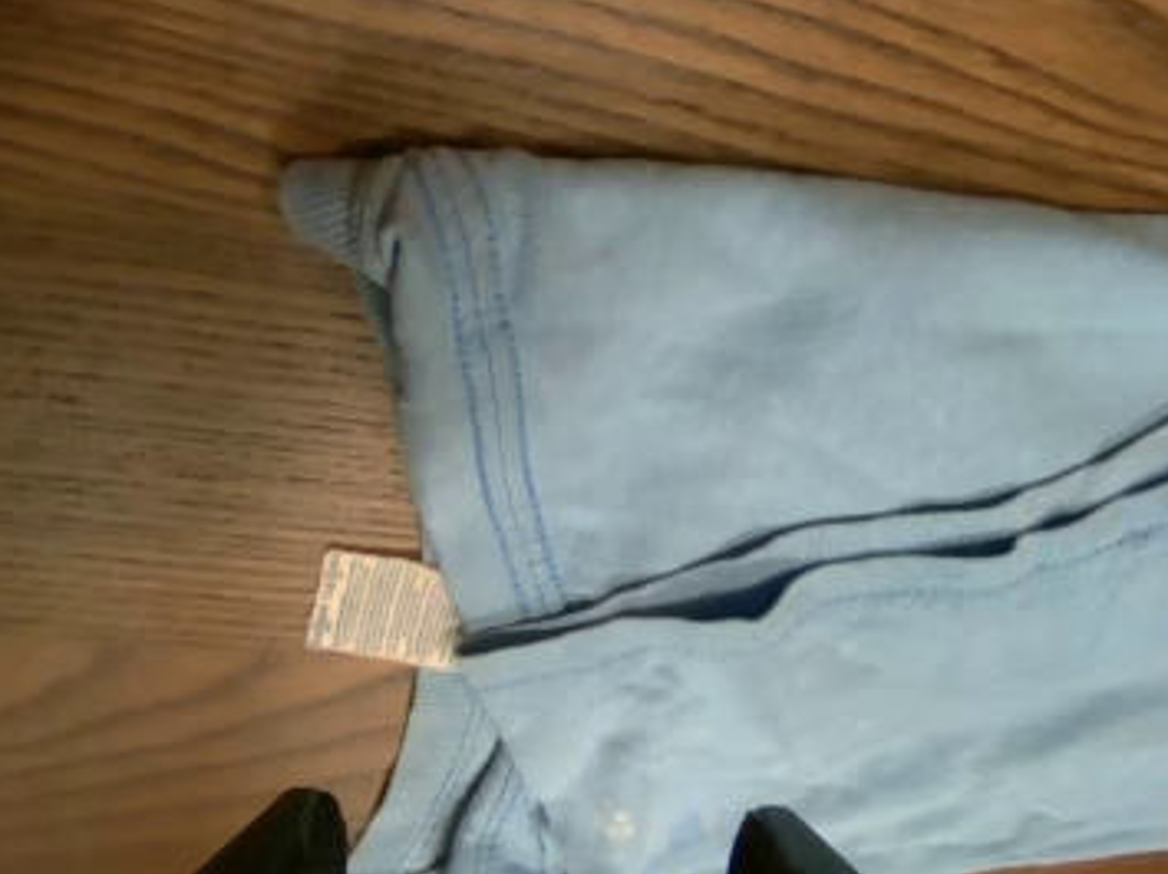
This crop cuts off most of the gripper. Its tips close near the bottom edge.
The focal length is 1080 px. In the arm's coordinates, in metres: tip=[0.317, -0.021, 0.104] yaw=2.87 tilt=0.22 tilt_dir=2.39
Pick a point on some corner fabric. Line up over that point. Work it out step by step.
Corner fabric: pixel (1007, 532)
Where the gripper would land: (428, 365)
Gap right in the image ≈ 0.118 m
Gap up in the image ≈ -0.047 m
Image right, in the arm's axes = (cos(yaw), sin(yaw)) = (cos(2.87), sin(2.87)) = (-0.963, 0.268)
Image up, in the arm's axes = (-sin(yaw), cos(yaw)) = (-0.268, -0.963)
Move = gap right × image right + gap up × image up = 0.118 × (-0.963, 0.268) + (-0.047) × (-0.268, -0.963) = (-0.101, 0.077) m
Goal = tip + move = (0.317, -0.021) + (-0.101, 0.077) = (0.216, 0.056) m
Length of the move = √((-0.101)² + 0.077²) = 0.127 m
Already lined up (within 0.02 m)? 0.127 ≥ 0.02, so no
